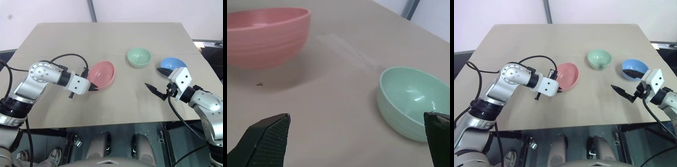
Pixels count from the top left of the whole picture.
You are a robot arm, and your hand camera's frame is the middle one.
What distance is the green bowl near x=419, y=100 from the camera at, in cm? Around 31.7 cm
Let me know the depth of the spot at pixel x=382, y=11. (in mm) Around 817 mm
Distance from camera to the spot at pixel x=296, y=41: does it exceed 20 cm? Yep
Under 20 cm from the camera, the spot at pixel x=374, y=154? Nope
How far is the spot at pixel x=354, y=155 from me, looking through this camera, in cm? Around 23.3 cm
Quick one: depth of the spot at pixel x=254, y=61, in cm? Around 23.5 cm
